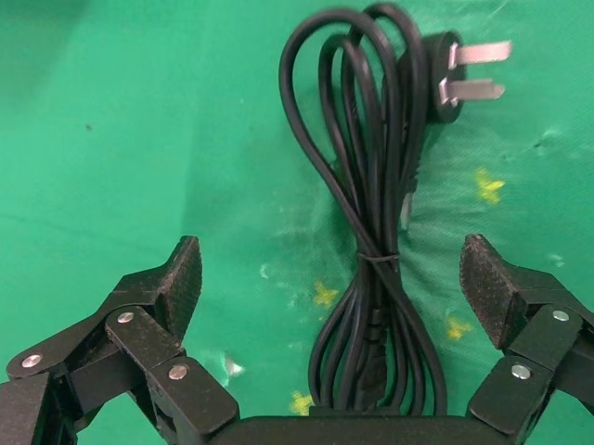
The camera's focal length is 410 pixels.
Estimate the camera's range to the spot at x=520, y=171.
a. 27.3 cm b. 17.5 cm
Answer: b. 17.5 cm
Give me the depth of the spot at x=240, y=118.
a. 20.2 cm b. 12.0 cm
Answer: a. 20.2 cm
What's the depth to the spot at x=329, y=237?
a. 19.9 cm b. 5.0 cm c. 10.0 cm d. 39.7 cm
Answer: a. 19.9 cm
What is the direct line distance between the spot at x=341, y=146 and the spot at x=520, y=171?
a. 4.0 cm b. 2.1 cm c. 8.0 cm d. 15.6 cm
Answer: c. 8.0 cm
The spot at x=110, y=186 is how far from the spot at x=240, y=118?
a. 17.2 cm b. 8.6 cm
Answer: b. 8.6 cm
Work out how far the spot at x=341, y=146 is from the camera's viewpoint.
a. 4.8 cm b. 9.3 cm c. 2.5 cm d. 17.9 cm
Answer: d. 17.9 cm
